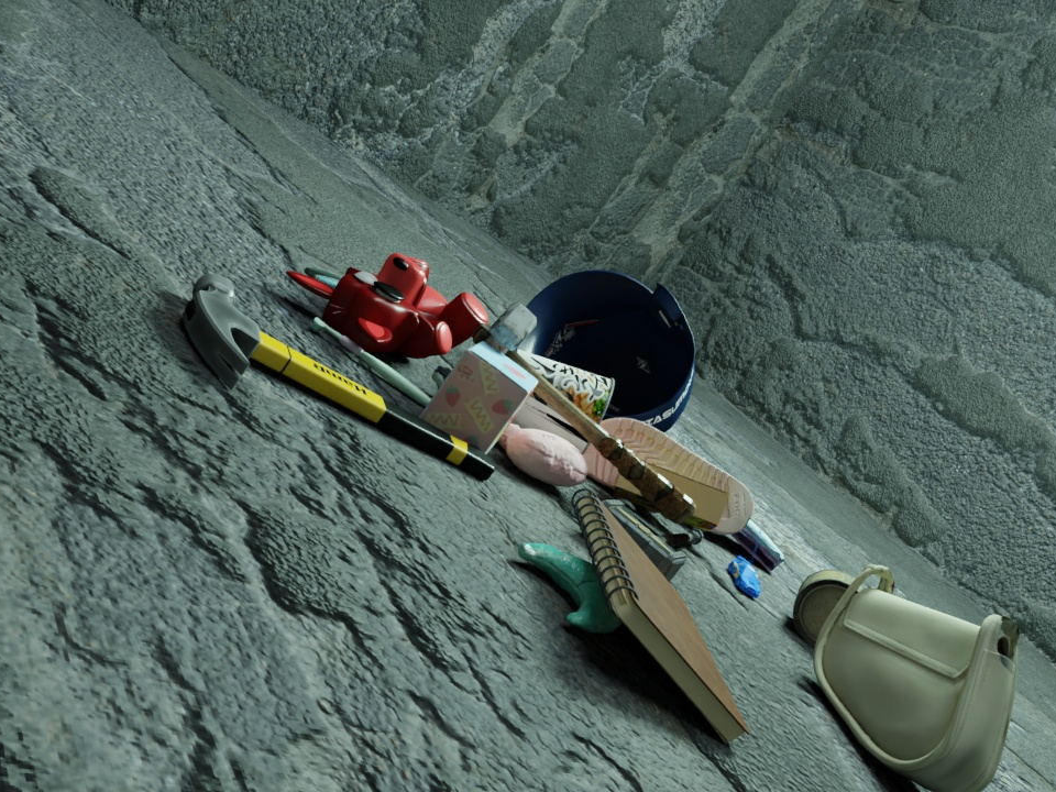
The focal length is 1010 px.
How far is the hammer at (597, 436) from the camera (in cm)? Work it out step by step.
Opposite edges: (493, 323), (694, 510)
Actual size across the view ≈ 31.0 cm
Size in pixels = √((694 − 493)² + (510 − 323)²) = 275 px
Distance from the camera = focal length × actual size / size in pixels = 1010 × 31.0 / 275 = 113.9 cm
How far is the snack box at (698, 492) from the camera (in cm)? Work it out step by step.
Opposite edges: (620, 476), (721, 517)
Actual size across the view ≈ 13.1 cm
Size in pixels = √((721 − 620)² + (517 − 476)²) = 109 px
Distance from the camera = focal length × actual size / size in pixels = 1010 × 13.1 / 109 = 121.4 cm
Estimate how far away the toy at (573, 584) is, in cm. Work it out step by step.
Opposite edges: (543, 543), (608, 633)
Actual size across the view ≈ 9.3 cm
Size in pixels = √((608 − 543)² + (633 − 543)²) = 111 px
Distance from the camera = focal length × actual size / size in pixels = 1010 × 9.3 / 111 = 84.6 cm
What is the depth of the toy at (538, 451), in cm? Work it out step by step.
Opposite edges: (500, 439), (586, 475)
Actual size across the view ≈ 10.4 cm
Size in pixels = √((586 − 500)² + (475 − 439)²) = 93 px
Distance from the camera = focal length × actual size / size in pixels = 1010 × 10.4 / 93 = 112.9 cm
